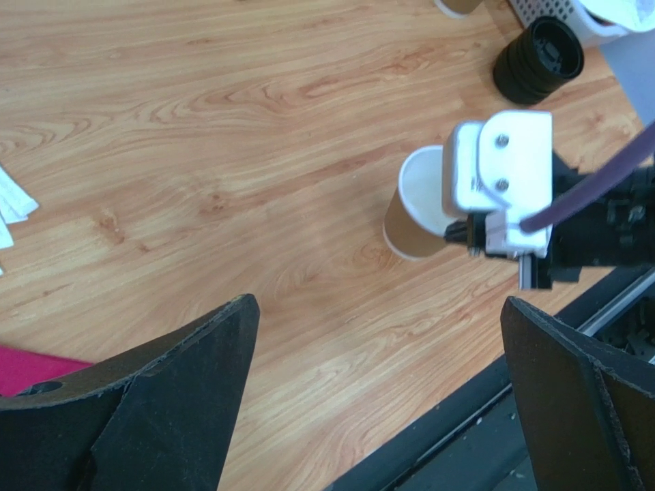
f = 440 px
(1) How far am I from the kraft cup at <415, 219>, measured at the fingertips in centimetres? A rough figure will do. Just the number.
Solution: 22
